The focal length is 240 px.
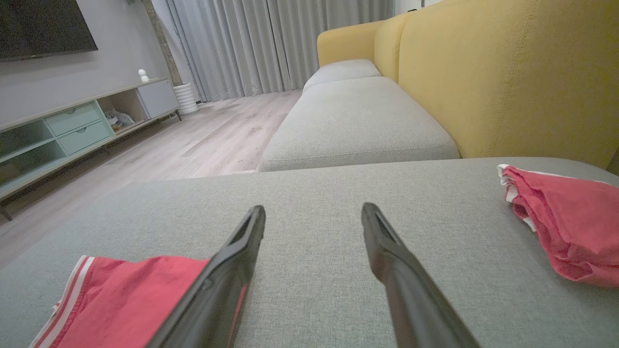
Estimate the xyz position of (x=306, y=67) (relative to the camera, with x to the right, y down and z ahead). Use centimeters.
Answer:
(-5.1, -180.8, 339.9)

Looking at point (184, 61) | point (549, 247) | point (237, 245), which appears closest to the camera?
point (237, 245)

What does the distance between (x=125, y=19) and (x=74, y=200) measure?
2262 mm

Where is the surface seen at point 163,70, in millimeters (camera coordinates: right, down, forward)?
(-1857, -1570, 2966)

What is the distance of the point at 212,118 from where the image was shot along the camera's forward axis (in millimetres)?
2765

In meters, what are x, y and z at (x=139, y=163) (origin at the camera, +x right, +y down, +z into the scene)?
(-1.324, -0.237, 1.827)

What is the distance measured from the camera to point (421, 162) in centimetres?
47.1

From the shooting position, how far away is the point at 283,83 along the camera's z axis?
3.54 meters

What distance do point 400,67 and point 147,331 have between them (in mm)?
1606

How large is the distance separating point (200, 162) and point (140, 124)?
122.1 centimetres

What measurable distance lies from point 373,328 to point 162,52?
12.550 ft

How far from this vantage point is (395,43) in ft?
4.67

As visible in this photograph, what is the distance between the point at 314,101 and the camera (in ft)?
3.46

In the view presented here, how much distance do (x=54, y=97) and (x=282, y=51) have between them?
2.55m

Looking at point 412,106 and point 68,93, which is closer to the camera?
point 412,106

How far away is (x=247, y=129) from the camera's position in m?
2.13

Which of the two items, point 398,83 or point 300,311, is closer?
point 300,311

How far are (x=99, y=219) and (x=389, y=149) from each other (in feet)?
2.15

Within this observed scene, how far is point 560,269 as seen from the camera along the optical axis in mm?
208

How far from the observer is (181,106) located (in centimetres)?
301.2

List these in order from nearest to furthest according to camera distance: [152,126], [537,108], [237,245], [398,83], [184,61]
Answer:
[237,245] → [537,108] → [398,83] → [152,126] → [184,61]

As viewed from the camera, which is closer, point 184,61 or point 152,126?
point 152,126

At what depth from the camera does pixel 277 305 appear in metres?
0.24
